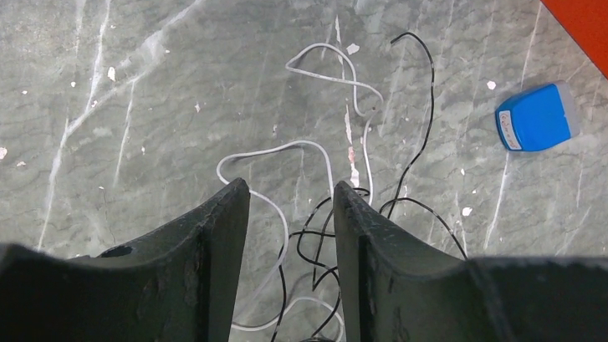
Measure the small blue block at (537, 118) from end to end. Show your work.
True span ≈ 5.6 cm
Opposite edges: (499, 130), (574, 108)
Span in pixels = √((574 - 499)² + (130 - 108)²) = 78 px
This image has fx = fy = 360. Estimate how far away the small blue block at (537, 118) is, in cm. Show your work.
Distance = focal length × true span / span in pixels = 360 × 5.6 / 78 = 25.8 cm
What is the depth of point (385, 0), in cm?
24.3
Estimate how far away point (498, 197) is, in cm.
26.7
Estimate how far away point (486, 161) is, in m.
0.264
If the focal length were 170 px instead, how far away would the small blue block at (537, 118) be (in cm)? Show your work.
Distance = focal length × true span / span in pixels = 170 × 5.6 / 78 = 12.2 cm
